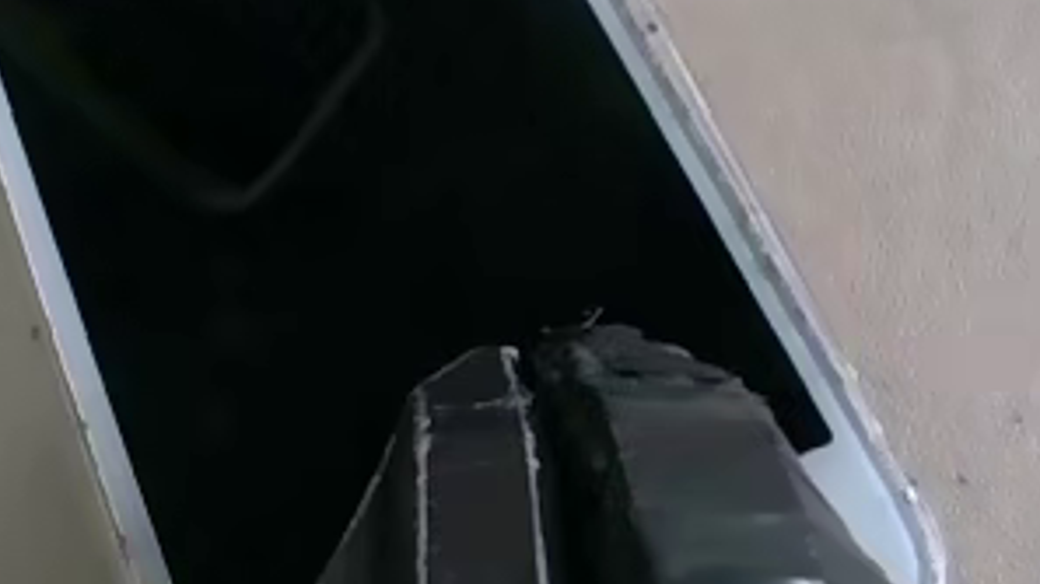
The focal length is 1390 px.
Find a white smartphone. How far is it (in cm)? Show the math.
Location: (386, 148)
Edges: (37, 285), (679, 63)
Apparent span = √((679 - 37)² + (285 - 63)²) = 679 px
Physical span ≈ 5.9 cm
Distance from the camera = focal length × physical span / apparent span = 1390 × 5.9 / 679 = 12.1 cm
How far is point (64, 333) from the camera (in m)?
0.119
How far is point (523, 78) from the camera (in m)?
0.121
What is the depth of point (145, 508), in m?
0.113
